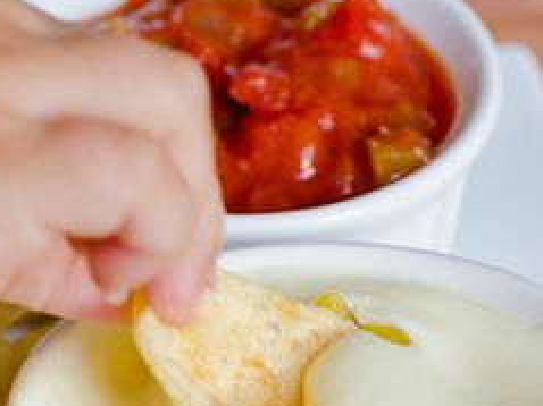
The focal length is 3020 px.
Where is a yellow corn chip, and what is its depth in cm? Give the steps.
Pixel: (237, 352)
Opposite edges: (151, 368), (353, 330)
Size in pixels = sqrt((353 - 151)**2 + (368 - 330)**2) = 206 px
True size ~ 3.7 cm
Depth = focal length * true size / size in pixels = 3020 * 3.7 / 206 = 54.2 cm
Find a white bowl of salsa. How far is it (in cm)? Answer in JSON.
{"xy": [307, 75], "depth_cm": 63.5}
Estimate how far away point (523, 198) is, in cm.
67.1
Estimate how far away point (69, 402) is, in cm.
53.8
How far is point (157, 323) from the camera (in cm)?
52.7
